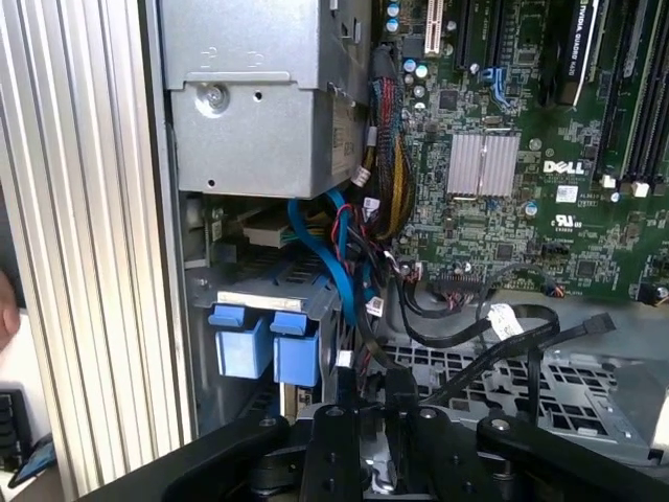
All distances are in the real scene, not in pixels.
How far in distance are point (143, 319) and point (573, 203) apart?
39.9 centimetres

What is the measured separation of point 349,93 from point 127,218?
275 millimetres

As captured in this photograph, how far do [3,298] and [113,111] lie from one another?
41.0 cm

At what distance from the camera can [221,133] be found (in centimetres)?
17.4

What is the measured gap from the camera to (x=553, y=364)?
328mm

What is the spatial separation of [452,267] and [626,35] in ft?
0.587

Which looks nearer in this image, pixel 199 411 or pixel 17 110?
pixel 199 411

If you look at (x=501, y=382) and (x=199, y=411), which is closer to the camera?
(x=199, y=411)

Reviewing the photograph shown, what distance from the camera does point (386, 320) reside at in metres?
0.352

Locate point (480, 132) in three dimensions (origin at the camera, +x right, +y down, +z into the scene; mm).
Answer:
(100, -86, 285)

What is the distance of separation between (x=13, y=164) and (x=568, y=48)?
0.479 meters

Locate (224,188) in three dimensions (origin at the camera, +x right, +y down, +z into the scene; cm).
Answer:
(-4.9, -2.9, 18.1)

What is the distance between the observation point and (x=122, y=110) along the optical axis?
362 millimetres

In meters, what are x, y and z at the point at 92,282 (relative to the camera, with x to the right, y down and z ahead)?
(-0.248, 0.027, 0.419)

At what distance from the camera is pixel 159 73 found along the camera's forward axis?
16.9 centimetres

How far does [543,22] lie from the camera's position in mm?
260

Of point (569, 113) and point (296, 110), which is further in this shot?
point (569, 113)

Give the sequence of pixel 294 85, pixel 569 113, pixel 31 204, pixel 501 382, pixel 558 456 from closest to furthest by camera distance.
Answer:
pixel 558 456, pixel 294 85, pixel 569 113, pixel 501 382, pixel 31 204

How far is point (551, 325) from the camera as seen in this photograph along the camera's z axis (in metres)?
0.183

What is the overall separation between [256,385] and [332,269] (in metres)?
0.130

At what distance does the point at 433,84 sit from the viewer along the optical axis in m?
0.282

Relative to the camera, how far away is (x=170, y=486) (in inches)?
3.28

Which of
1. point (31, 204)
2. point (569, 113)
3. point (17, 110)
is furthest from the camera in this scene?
point (31, 204)
